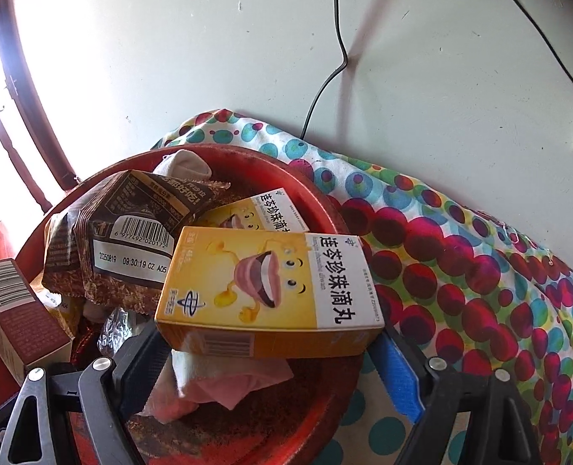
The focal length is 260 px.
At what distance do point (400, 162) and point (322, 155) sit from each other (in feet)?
0.23

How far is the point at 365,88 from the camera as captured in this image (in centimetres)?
16.9

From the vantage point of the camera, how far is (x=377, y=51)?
0.14m

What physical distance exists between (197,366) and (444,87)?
235mm

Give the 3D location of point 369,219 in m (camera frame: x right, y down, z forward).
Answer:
(0.066, -0.011, 0.197)

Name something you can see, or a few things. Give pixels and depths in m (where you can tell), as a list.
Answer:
- brown snack packet (127,232)
- yellow medicine box (270,291): 0.087 m
- polka-dot cloth (480,274): 0.157 m

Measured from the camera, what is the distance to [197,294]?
81mm

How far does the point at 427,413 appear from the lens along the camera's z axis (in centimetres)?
4.5

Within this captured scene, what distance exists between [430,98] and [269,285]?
0.601 ft

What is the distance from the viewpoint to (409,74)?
0.15 metres

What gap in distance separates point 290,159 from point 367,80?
100 millimetres

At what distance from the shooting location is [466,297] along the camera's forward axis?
0.15 meters

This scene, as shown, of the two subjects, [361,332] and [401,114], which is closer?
[361,332]

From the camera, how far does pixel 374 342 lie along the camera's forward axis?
0.09m

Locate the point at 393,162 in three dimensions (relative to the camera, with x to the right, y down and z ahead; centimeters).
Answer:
(9.6, -6.2, 20.9)

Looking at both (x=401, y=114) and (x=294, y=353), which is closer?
(x=294, y=353)

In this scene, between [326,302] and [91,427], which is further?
[326,302]

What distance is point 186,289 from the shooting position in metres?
0.08
